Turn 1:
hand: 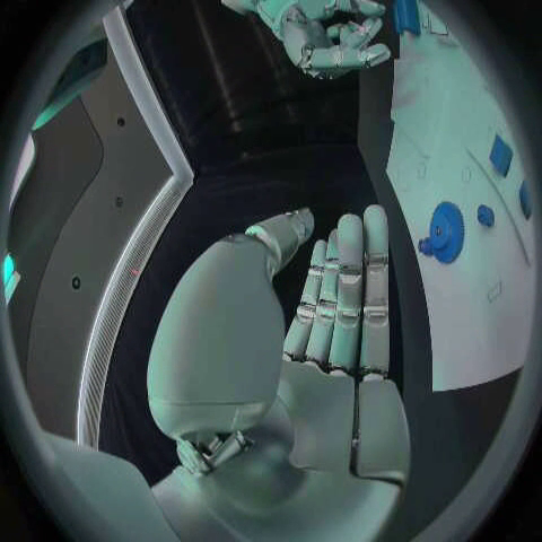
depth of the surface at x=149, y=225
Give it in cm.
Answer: 119.6
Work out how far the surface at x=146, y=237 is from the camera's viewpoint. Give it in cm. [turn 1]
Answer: 117.9
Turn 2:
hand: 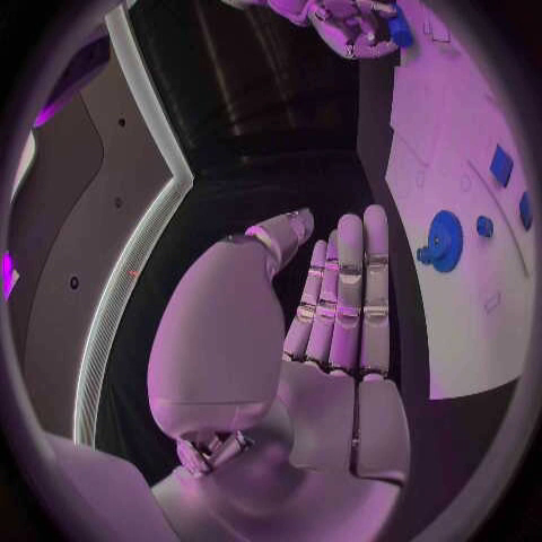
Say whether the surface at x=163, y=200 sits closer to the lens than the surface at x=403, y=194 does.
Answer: no
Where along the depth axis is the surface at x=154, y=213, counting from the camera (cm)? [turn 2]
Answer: 122.2
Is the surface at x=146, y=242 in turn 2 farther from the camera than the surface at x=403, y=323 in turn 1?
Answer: yes
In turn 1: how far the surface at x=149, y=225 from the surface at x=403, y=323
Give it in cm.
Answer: 181.7
